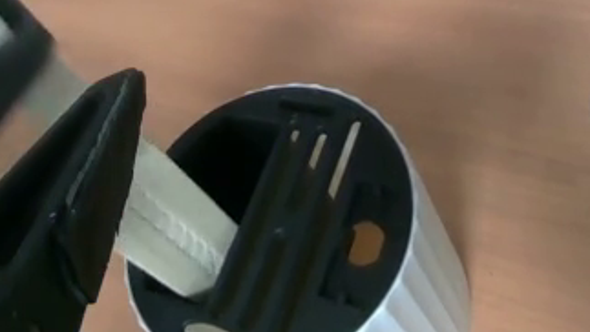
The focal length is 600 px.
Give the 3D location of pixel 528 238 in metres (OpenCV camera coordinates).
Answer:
(0.166, 0.051, 0.421)

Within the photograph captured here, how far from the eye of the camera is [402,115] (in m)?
0.503

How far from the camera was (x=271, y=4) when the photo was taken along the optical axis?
62.4 cm

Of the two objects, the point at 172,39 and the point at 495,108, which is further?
the point at 172,39

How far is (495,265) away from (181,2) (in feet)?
1.491

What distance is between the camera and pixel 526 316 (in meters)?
0.396

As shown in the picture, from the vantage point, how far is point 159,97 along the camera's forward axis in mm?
608

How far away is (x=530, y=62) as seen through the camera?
0.485 metres

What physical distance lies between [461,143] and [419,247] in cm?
21.7

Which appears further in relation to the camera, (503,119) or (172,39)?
(172,39)

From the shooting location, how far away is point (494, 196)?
44.5cm

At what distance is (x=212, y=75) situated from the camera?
603mm

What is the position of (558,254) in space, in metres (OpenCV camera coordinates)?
(0.181, 0.061, 0.407)

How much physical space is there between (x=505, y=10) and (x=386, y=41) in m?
0.111

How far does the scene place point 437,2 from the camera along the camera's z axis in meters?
0.549

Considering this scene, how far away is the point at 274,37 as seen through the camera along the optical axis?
599mm

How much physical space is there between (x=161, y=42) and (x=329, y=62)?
0.678 ft

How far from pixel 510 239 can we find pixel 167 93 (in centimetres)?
36.3

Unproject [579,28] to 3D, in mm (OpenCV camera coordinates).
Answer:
(242, -117, 484)

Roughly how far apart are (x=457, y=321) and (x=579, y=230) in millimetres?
115
